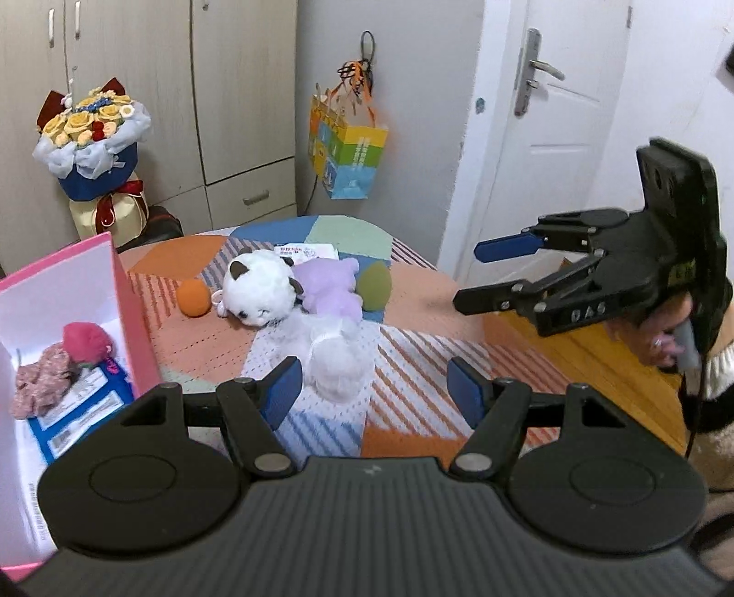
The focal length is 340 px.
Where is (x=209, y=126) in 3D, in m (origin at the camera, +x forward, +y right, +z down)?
(0.840, -0.466, -0.452)

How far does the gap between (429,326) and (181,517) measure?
345 mm

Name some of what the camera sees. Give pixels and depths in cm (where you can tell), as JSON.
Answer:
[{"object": "purple plush", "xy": [328, 289], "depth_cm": 35.6}, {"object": "pink box", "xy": [132, 321]}, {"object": "white packet", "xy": [307, 251], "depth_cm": 42.3}, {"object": "pinkish cloth", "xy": [41, 380]}, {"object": "coloured gift bag", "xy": [348, 152], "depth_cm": 73.8}, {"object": "door", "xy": [550, 115], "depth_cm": 76.2}]

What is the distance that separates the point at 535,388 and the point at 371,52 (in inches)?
31.75

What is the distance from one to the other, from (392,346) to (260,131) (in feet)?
2.99

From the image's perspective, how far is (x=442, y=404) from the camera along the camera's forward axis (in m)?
0.30

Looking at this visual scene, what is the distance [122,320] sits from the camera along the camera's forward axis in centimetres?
19.4

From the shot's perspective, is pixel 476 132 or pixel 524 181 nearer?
pixel 476 132

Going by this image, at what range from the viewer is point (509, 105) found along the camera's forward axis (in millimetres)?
647

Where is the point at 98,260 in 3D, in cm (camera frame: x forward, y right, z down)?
(26.7, -27.7, -2.3)

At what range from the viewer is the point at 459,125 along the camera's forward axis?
62.4 cm

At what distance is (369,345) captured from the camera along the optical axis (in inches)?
13.53

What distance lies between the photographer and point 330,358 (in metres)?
0.27

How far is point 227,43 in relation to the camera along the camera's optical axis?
0.72 meters

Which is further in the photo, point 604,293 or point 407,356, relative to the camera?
point 407,356

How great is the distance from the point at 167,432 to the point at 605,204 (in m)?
1.62

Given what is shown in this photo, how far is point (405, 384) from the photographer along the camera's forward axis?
12.27 inches

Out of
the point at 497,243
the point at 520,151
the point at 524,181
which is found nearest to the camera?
the point at 497,243
